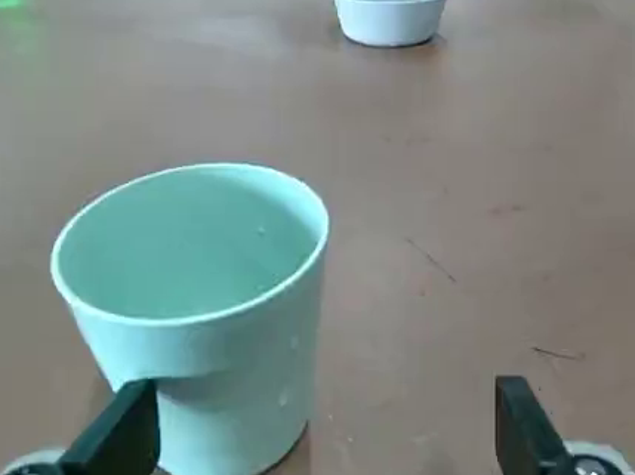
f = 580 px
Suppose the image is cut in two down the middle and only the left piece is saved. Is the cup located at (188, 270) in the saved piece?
yes
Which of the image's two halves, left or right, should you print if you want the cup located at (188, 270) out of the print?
right
